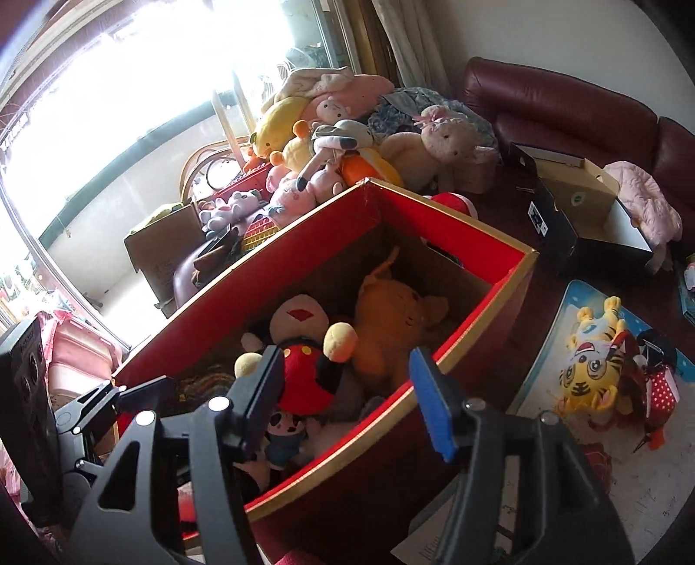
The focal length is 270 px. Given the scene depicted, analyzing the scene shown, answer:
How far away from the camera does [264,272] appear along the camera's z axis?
335mm

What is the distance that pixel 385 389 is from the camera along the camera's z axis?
33.1cm

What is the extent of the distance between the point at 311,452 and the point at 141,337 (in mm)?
1807

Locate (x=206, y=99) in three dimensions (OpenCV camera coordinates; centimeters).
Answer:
(-124.7, -160.6, 165.2)

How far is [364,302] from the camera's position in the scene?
37.7 centimetres

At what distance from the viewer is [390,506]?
26.8cm

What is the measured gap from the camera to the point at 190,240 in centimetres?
93.4

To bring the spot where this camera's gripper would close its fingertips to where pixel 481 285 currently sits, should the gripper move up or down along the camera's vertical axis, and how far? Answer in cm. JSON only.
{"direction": "up", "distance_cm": 3.5}

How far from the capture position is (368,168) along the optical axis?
622 millimetres

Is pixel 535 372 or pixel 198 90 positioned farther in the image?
pixel 198 90

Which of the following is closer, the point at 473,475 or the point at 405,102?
the point at 473,475

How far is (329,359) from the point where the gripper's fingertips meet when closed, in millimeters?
133

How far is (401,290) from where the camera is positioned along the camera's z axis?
38.6 centimetres

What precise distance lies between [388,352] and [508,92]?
1116 mm

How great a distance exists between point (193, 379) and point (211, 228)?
0.649 metres

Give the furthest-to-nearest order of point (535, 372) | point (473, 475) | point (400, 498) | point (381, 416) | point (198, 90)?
point (198, 90)
point (535, 372)
point (400, 498)
point (381, 416)
point (473, 475)

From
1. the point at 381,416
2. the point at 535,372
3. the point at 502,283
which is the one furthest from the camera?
the point at 535,372

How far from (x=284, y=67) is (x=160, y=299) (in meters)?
1.297

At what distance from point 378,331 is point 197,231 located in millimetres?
918

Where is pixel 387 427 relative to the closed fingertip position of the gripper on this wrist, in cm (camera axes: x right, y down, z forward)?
(2.3, 5.6, 2.4)

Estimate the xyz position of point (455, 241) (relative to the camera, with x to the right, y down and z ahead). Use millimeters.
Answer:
(121, -48, 285)

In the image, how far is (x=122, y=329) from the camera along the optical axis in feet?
4.985

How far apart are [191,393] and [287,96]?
108.0 centimetres

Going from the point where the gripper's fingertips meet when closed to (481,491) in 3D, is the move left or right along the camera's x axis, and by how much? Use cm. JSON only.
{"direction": "right", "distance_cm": 3.0}

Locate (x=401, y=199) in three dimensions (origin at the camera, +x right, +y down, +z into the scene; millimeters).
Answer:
(65, -107, 323)

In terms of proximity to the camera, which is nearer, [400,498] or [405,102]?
[400,498]

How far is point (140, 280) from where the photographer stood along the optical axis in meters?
1.908
